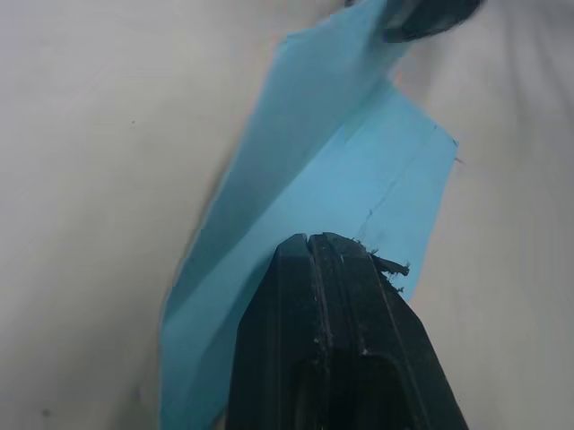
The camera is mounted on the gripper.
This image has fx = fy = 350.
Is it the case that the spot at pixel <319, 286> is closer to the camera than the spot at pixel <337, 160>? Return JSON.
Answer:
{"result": true}
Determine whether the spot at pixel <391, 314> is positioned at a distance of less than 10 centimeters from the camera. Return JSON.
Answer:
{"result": true}
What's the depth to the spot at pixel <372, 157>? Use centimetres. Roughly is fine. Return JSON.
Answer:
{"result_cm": 13}
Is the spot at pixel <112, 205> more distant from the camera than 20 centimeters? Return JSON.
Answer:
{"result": false}
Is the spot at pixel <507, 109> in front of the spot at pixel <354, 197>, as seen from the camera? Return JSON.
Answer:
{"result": false}
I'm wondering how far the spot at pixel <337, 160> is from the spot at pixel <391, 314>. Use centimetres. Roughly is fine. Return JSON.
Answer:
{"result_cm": 7}
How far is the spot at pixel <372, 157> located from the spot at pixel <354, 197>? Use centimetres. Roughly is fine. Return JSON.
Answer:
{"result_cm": 2}
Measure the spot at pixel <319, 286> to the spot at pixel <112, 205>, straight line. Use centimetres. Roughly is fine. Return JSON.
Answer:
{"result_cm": 8}
